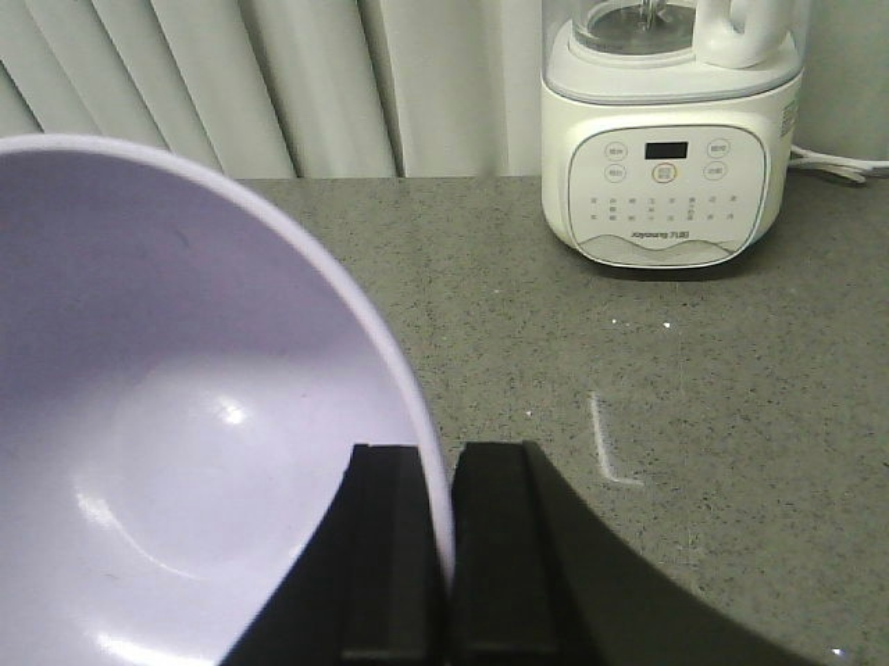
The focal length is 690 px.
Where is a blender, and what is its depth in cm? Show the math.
Pixel: (668, 111)
Edges: (542, 133), (791, 133)
Apparent size = 791 - 542 = 249 px
Actual size ≈ 18.7 cm
Depth = focal length × actual size / apparent size = 690 × 18.7 / 249 = 51.8 cm
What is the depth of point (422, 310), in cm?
62.5
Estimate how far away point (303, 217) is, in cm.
77.3
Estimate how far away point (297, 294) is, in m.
0.14
